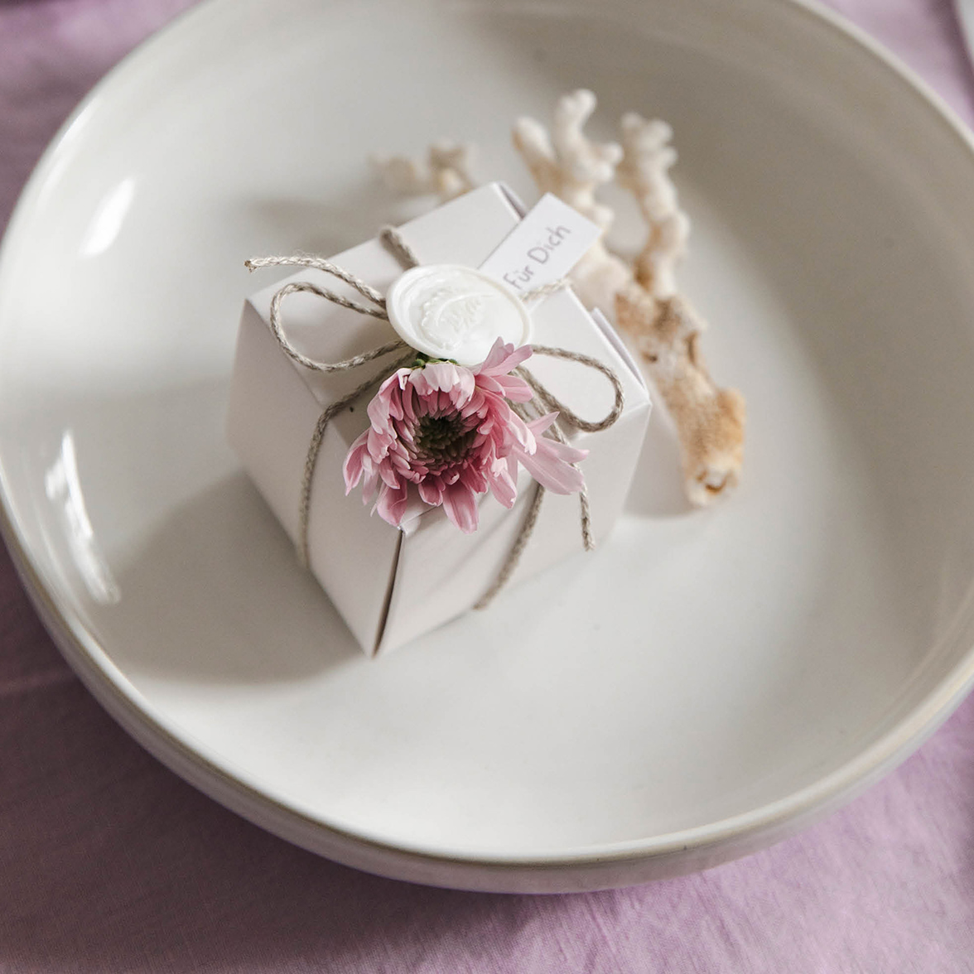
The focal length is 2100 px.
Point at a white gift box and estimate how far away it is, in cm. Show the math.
Position in the image: (424, 537)
Opposite edges: (353, 631), (505, 189)
Size in the image = sqrt((505 - 353)^2 + (631 - 189)^2) = 467 px
True size: about 8.5 cm
Depth = focal length * true size / size in the image = 2100 * 8.5 / 467 = 38.2 cm
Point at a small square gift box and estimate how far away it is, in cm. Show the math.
Position in the image: (433, 412)
Opposite edges: (344, 618), (541, 202)
Size in the image = sqrt((541 - 344)^2 + (618 - 202)^2) = 460 px
True size: about 8.3 cm
Depth = focal length * true size / size in the image = 2100 * 8.3 / 460 = 37.9 cm
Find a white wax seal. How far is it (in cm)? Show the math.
Position in the image: (455, 312)
Opposite edges: (387, 299), (530, 325)
Size in the image = sqrt((530 - 387)^2 + (325 - 299)^2) = 145 px
True size: about 2.6 cm
Depth = focal length * true size / size in the image = 2100 * 2.6 / 145 = 37.7 cm
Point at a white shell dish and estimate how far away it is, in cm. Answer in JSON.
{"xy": [677, 595], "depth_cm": 40.8}
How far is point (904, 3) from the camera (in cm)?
52.1
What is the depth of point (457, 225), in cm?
39.6
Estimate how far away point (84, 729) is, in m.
0.394
